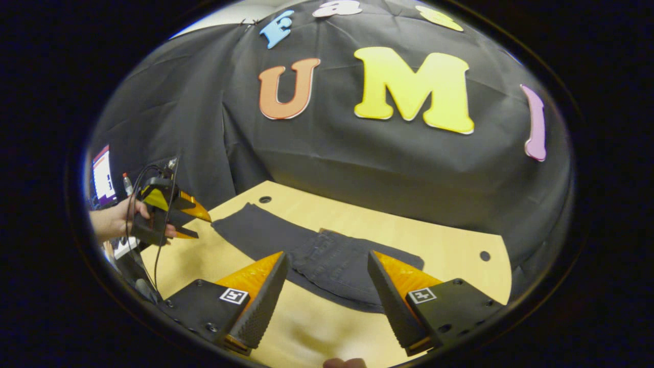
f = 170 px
camera range to the jeans near x=327, y=255: 34.7cm
distance to pixel x=351, y=243 minus distance to pixel x=322, y=270: 7.1cm
pixel x=260, y=133 range from camera: 72.4cm
camera proximity pixel x=386, y=87 vs pixel x=324, y=220: pixel x=386, y=87
lens-to-pixel x=375, y=192 distance: 56.3cm
distance from camera to pixel x=446, y=222: 46.5cm
